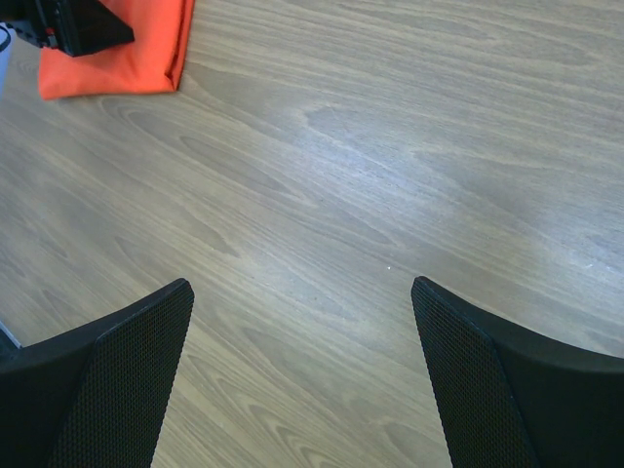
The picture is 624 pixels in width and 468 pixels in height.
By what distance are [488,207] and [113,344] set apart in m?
0.258

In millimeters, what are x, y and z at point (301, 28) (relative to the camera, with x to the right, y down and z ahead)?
(-11, -186, 343)

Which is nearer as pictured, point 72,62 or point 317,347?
point 317,347

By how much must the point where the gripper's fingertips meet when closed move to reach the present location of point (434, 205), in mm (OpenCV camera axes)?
(97, -43, 144)

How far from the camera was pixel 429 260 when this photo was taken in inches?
11.65

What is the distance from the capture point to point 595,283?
0.814ft

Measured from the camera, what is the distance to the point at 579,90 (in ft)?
0.822

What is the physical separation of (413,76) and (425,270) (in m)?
0.151

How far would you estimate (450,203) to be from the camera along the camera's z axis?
0.945ft

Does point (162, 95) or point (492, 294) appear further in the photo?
point (162, 95)

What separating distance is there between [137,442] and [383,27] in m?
0.323

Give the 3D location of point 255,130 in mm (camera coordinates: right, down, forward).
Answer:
(-55, -101, 366)

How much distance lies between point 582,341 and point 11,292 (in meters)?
0.709

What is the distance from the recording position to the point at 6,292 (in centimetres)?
57.9

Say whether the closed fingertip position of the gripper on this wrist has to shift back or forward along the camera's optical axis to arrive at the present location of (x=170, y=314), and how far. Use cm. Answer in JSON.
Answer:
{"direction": "back", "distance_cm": 2.1}

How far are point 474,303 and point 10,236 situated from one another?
0.640 m

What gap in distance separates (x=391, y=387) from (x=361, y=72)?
25.9cm

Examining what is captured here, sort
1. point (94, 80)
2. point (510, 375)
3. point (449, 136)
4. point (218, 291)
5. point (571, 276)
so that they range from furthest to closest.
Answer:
point (94, 80) → point (218, 291) → point (449, 136) → point (571, 276) → point (510, 375)

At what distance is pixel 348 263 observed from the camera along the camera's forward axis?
32.6cm

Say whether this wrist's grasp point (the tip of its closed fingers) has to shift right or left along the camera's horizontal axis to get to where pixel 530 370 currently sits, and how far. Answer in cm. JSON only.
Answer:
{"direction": "right", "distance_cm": 4.4}

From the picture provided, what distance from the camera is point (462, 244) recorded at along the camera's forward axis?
0.934 feet

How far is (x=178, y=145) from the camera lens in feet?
1.347

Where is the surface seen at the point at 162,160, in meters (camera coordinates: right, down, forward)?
(-0.167, -0.084, 0.422)

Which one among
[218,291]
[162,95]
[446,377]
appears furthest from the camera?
[162,95]

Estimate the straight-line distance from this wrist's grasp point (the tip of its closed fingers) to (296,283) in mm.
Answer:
201

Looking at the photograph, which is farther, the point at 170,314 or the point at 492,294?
the point at 492,294

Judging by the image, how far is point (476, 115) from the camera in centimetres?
27.9
